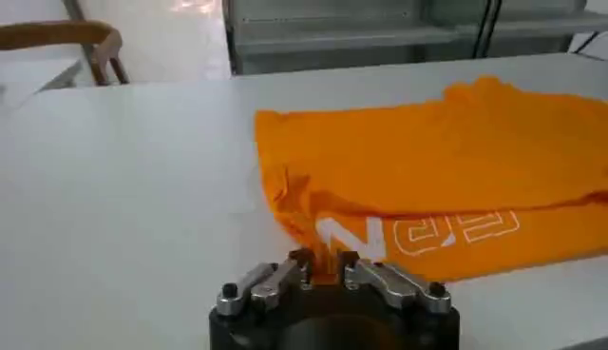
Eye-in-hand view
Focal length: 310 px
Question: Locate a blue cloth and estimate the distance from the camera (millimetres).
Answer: not in view

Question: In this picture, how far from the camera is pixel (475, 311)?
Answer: 222 millimetres

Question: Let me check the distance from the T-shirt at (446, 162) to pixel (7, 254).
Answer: 443 millimetres

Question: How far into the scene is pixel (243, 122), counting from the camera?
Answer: 467 millimetres

